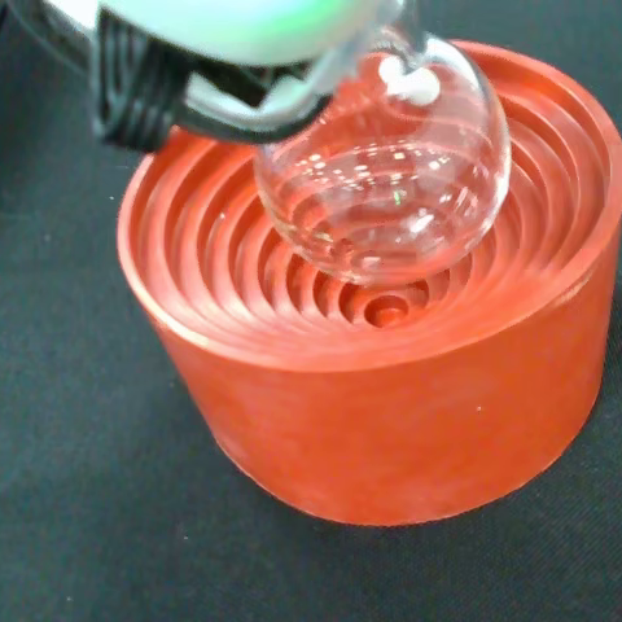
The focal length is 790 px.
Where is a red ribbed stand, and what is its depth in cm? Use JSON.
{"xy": [380, 376], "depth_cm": 12.0}
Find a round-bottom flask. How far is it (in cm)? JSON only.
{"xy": [386, 175], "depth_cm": 14.0}
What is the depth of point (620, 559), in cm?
14.4
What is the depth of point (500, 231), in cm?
15.8
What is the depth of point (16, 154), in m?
0.264
